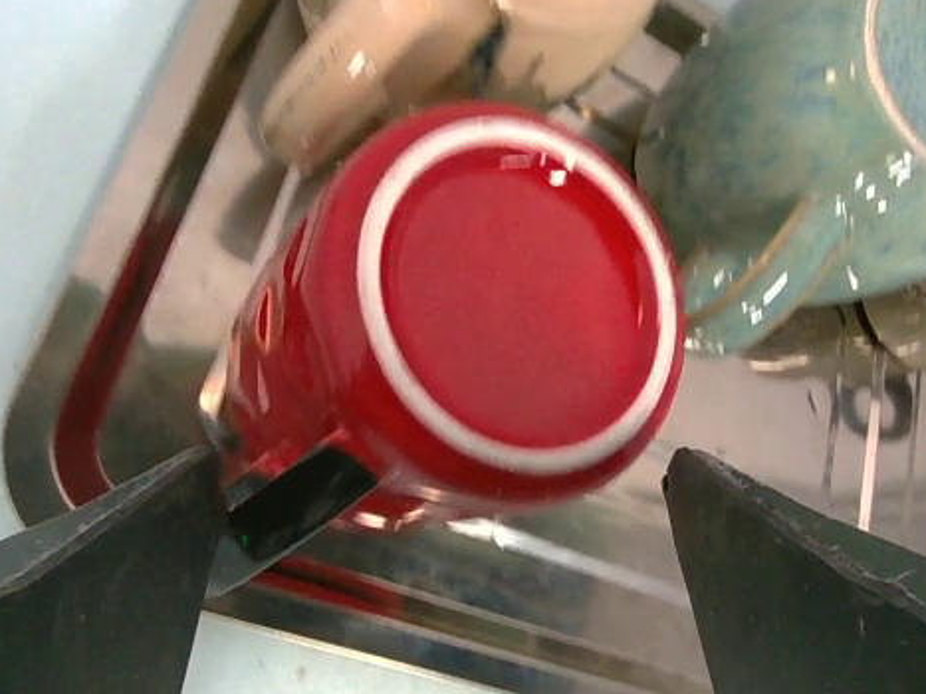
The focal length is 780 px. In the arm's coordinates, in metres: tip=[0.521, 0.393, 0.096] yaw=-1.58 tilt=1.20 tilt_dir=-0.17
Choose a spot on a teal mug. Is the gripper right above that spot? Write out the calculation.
Teal mug: at (829, 149)
Going straight down, the gripper lands at: (442, 469)
Error right in the image ≈ 0.110 m
Error up in the image ≈ 0.093 m
Image right, in the arm's axes = (cos(yaw), sin(yaw)) = (cos(-1.58), sin(-1.58)) = (-0.009, -1.000)
Image up, in the arm's axes = (-sin(yaw), cos(yaw)) = (1.000, -0.009)
Move = error right × image right + error up × image up = 0.110 × (-0.009, -1.000) + 0.093 × (1.000, -0.009) = (0.092, -0.111) m
New position = tip + move = (0.521, 0.393) + (0.092, -0.111) = (0.613, 0.282) m
Length of the move = √(0.092² + (-0.111)²) = 0.144 m
Lined up (within 0.02 m)? 0.144 ≥ 0.02, so no
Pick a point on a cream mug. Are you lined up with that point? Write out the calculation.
Cream mug: at (508, 0)
Going straight down, the gripper lands at: (442, 469)
Error right in the image ≈ 0.013 m
Error up in the image ≈ 0.109 m
Image right, in the arm's axes = (cos(yaw), sin(yaw)) = (cos(-1.58), sin(-1.58)) = (-0.009, -1.000)
Image up, in the arm's axes = (-sin(yaw), cos(yaw)) = (1.000, -0.009)
Move = error right × image right + error up × image up = 0.013 × (-0.009, -1.000) + 0.109 × (1.000, -0.009) = (0.109, -0.014) m
New position = tip + move = (0.521, 0.393) + (0.109, -0.014) = (0.630, 0.379) m
Length of the move = √(0.109² + (-0.014)²) = 0.110 m
Lined up (within 0.02 m)? 0.110 ≥ 0.02, so no
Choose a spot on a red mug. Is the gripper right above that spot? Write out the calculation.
Red mug: at (464, 322)
Going straight down, the gripper lands at: (442, 469)
Error right in the image ≈ -0.004 m
Error up in the image ≈ 0.022 m
Image right, in the arm's axes = (cos(yaw), sin(yaw)) = (cos(-1.58), sin(-1.58)) = (-0.009, -1.000)
Image up, in the arm's axes = (-sin(yaw), cos(yaw)) = (1.000, -0.009)
Move = error right × image right + error up × image up = -0.004 × (-0.009, -1.000) + 0.022 × (1.000, -0.009) = (0.022, 0.004) m
New position = tip + move = (0.521, 0.393) + (0.022, 0.004) = (0.543, 0.397) m
Length of the move = √(0.022² + 0.004²) = 0.022 m
Lined up (within 0.02 m)? 0.022 ≥ 0.02, so no
